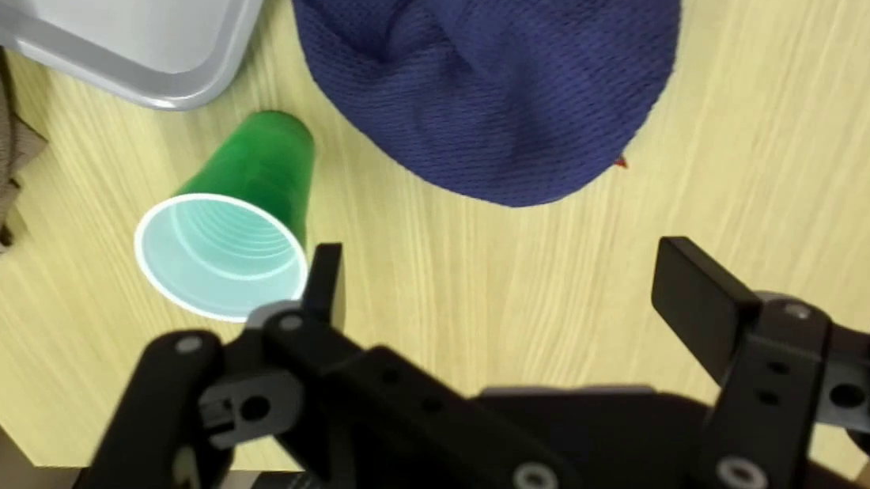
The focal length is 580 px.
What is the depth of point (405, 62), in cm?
31.7
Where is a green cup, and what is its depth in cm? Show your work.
Location: (222, 262)
Edges: (174, 301), (312, 171)
Apparent span = √((312 − 174)² + (301 − 171)²) = 190 px
Physical span ≈ 11.1 cm
Distance from the camera = focal length × physical span ÷ apparent span = 580 × 11.1 ÷ 190 = 33.9 cm
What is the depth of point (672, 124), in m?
0.37
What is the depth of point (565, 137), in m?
0.28
